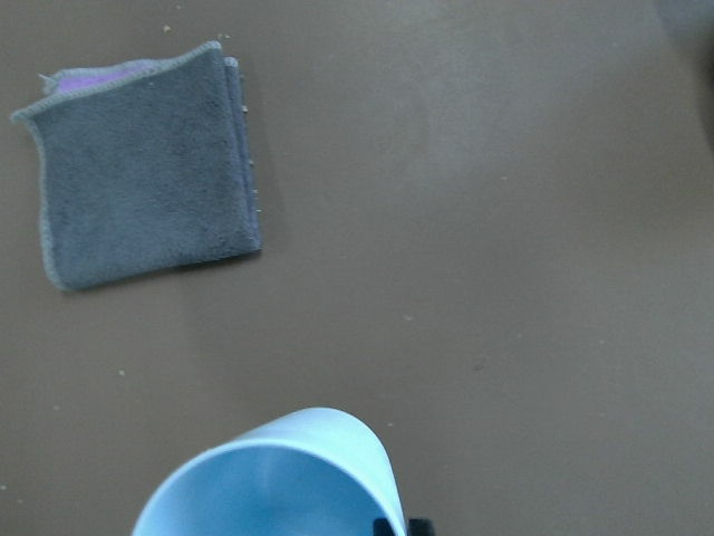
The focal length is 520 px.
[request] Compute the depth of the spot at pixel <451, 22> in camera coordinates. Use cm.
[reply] 29.6 centimetres
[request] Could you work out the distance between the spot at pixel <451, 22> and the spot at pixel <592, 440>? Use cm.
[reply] 23.9 centimetres
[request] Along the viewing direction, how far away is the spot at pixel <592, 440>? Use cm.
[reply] 25.8 centimetres
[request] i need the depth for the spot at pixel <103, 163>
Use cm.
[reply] 30.2 centimetres
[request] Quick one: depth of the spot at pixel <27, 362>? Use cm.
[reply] 30.2 centimetres
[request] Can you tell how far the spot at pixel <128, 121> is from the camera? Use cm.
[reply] 30.4 centimetres
